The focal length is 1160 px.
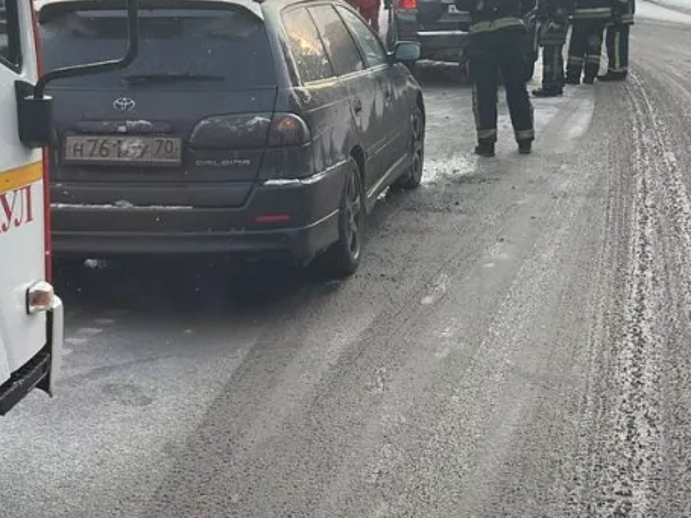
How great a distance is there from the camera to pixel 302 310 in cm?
604

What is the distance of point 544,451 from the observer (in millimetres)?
4181

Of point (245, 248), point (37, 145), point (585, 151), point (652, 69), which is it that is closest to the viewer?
point (37, 145)

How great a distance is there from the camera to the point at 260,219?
5.74m

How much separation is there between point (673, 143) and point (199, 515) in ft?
26.2

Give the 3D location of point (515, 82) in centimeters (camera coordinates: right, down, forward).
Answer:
(154, -159, 1033)

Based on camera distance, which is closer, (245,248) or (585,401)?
(585,401)

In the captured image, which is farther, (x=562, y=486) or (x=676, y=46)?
(x=676, y=46)

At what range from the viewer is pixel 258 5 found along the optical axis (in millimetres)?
6045

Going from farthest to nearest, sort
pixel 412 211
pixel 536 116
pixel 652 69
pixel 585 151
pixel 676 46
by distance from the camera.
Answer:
pixel 676 46 → pixel 652 69 → pixel 536 116 → pixel 585 151 → pixel 412 211

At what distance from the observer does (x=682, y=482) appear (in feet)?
12.8

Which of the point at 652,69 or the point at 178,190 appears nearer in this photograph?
the point at 178,190

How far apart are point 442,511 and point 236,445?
91cm

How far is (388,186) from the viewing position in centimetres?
787

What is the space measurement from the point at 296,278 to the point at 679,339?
2275 millimetres

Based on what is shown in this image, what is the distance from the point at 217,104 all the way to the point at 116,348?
1.28 metres

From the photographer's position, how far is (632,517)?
3669mm

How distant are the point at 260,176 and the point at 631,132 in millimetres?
6628

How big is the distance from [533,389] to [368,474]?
1032 mm

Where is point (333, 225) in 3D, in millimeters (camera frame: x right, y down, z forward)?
(-62, -179, 6186)

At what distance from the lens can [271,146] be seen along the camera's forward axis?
5.74 meters

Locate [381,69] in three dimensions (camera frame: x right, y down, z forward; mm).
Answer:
(249, -1296, 7857)

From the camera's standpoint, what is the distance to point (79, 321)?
232 inches
